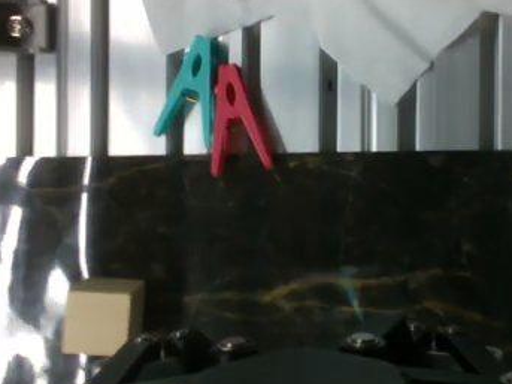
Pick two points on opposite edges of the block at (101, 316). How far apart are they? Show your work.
Physical size ≈ 3.6 cm
Opposite edges: (65, 314), (141, 319)
Size in pixels = √((141 − 65)² + (319 − 314)²) = 76 px
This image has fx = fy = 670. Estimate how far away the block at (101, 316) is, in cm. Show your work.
Depth = focal length × physical size ÷ size in pixels = 670 × 3.6 ÷ 76 = 31.7 cm
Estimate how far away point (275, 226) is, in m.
0.34
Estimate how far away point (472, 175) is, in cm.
33.6
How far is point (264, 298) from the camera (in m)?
0.34
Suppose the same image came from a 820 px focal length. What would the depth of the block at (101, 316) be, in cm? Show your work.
Depth = focal length × physical size ÷ size in pixels = 820 × 3.6 ÷ 76 = 38.8 cm
